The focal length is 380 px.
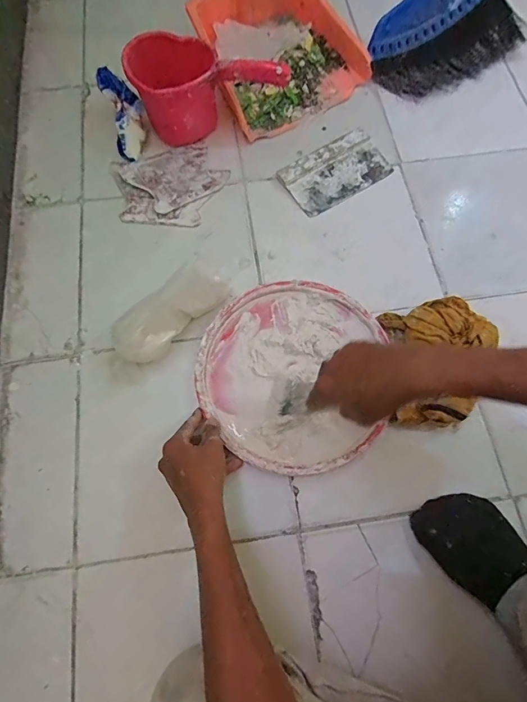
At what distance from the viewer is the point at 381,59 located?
2.466 feet

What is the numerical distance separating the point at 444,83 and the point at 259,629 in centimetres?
98.1

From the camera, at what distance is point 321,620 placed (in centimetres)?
47.0

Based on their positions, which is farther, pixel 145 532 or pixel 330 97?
pixel 330 97

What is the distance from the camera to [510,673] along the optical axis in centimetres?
43.4

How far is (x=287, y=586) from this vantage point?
485 mm

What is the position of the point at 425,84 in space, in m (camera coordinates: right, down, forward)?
(0.325, -0.534, 0.755)

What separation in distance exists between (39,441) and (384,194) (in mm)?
696

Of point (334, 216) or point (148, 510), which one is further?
point (334, 216)

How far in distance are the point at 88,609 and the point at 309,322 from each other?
0.488 meters

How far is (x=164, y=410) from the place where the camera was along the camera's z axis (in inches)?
22.09

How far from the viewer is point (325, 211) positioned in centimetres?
67.4

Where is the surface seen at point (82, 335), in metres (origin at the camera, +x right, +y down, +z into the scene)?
(-0.287, -0.024, 0.598)

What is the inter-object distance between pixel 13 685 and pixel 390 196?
88.9 centimetres

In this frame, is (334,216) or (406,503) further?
(334,216)

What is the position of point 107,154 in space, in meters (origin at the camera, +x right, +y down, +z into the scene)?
(-0.293, -0.370, 0.709)

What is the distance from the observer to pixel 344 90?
76.4 cm

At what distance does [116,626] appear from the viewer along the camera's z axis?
1.546 ft

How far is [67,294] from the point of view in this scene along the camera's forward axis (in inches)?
24.56

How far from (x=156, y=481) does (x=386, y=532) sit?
1.058ft

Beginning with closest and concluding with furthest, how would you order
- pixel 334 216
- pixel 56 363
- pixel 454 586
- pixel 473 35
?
pixel 454 586, pixel 56 363, pixel 334 216, pixel 473 35

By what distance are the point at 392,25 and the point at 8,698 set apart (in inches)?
47.26

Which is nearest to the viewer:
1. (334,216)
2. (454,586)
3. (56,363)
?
(454,586)
